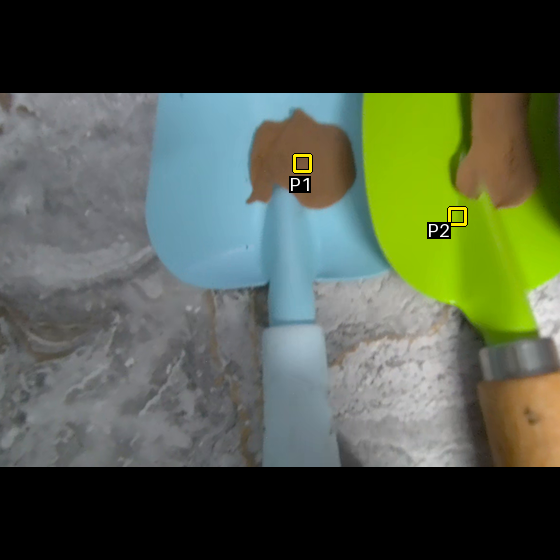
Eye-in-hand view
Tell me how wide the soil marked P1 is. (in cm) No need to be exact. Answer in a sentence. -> From the image, the width of the soil marked P1 is estimated at 3 centimetres.
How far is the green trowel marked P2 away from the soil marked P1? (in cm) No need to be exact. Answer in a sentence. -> The soil marked P1 lies at a distance from the green trowel marked P2 of about 5 centimetres.
